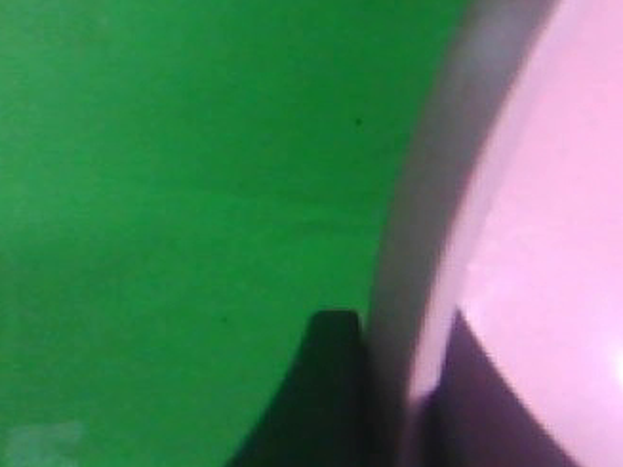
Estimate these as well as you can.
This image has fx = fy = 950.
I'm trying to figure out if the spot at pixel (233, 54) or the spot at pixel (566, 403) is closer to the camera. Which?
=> The spot at pixel (566, 403)
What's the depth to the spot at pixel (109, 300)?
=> 215 mm
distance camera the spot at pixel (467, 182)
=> 85 mm
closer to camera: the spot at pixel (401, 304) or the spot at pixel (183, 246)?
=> The spot at pixel (401, 304)
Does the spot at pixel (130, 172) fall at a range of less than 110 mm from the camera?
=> Nope
